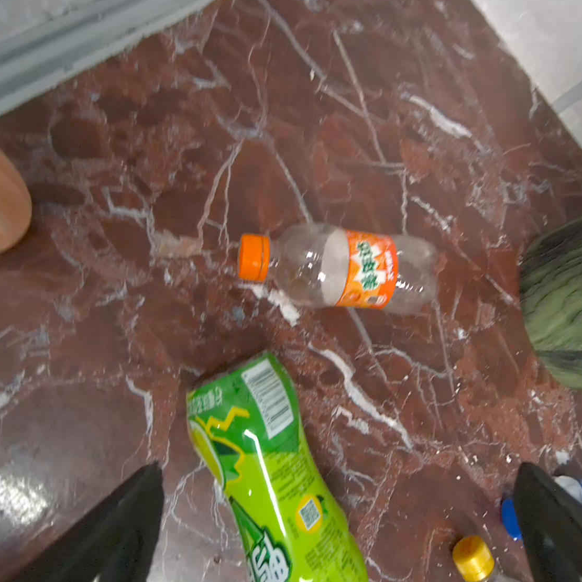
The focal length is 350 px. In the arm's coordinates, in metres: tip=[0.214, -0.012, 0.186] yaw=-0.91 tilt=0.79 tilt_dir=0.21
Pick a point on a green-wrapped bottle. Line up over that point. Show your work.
Green-wrapped bottle: pixel (245, 426)
Where the gripper would land: (249, 429)
Offset right in the image: about -0.002 m
Offset up in the image: about 0.002 m
Image right, in the arm's axes = (cos(yaw), sin(yaw)) = (cos(-0.91), sin(-0.91)) = (0.614, -0.790)
Image up, in the arm's axes = (-sin(yaw), cos(yaw)) = (0.790, 0.614)
Move = offset right * image right + offset up * image up = -0.002 * (0.614, -0.790) + 0.002 * (0.790, 0.614) = (0.000, 0.003) m
New position = tip + move = (0.214, -0.012) + (0.000, 0.003) = (0.214, -0.009) m
Length of the move = sqrt(0.000^2 + 0.003^2) = 0.003 m
Lined up before the move (within 0.02 m)? 0.003 < 0.02, so yes
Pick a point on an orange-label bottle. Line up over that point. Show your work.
Orange-label bottle: pixel (371, 280)
Where the gripper would land: (249, 429)
Offset right in the image: about 0.087 m
Offset up in the image: about 0.091 m
Image right, in the arm's axes = (cos(yaw), sin(yaw)) = (cos(-0.91), sin(-0.91)) = (0.614, -0.790)
Image up, in the arm's axes = (-sin(yaw), cos(yaw)) = (0.790, 0.614)
Move = offset right * image right + offset up * image up = 0.087 * (0.614, -0.790) + 0.091 * (0.790, 0.614) = (0.125, -0.013) m
New position = tip + move = (0.214, -0.012) + (0.125, -0.013) = (0.339, -0.025) m
Length of the move = sqrt(0.125^2 + (-0.013)^2) = 0.126 m
Lined up before the move (within 0.02 m)? 0.126 >= 0.02, so no
